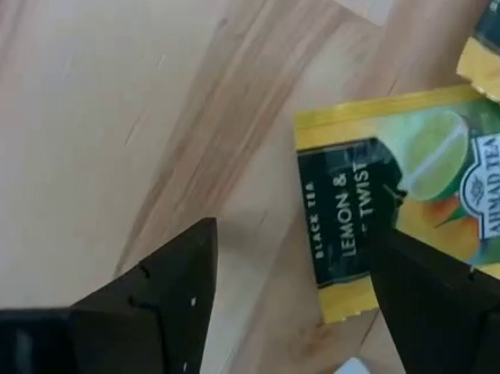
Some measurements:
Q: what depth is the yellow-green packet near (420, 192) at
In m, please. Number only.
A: 0.118
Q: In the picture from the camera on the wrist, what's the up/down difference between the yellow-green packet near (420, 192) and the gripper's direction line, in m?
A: up by 0.009
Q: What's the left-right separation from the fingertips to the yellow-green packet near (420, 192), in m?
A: right by 0.040
